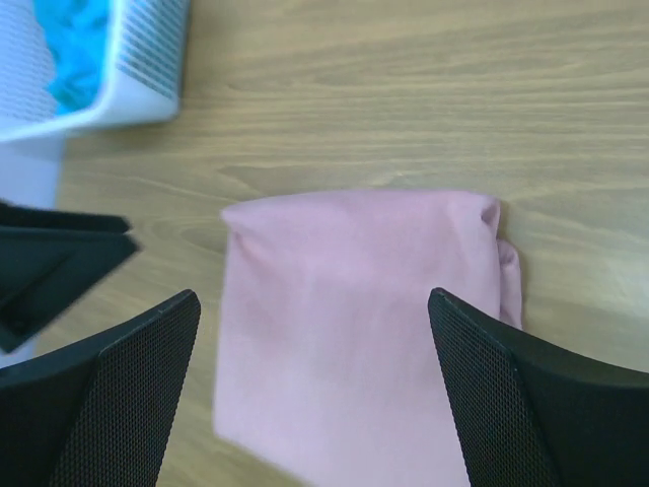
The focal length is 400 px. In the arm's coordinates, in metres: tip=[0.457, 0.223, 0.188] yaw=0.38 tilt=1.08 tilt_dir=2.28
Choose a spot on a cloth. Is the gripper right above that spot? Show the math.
Cloth: pixel (330, 383)
Where the gripper would land: (442, 293)
Error right in the image: about -0.084 m
Error up in the image: about -0.069 m
Image right, in the arm's axes = (cos(yaw), sin(yaw)) = (cos(0.38), sin(0.38)) = (0.929, 0.371)
Image up, in the arm's axes = (-sin(yaw), cos(yaw)) = (-0.371, 0.929)
Move = error right * image right + error up * image up = -0.084 * (0.929, 0.371) + (-0.069) * (-0.371, 0.929) = (-0.052, -0.095) m
Target = tip + move = (0.457, 0.223) + (-0.052, -0.095) = (0.405, 0.128) m
Distance to move = sqrt((-0.052)^2 + (-0.095)^2) = 0.108 m
Lined up (within 0.02 m)? 0.108 >= 0.02, so no
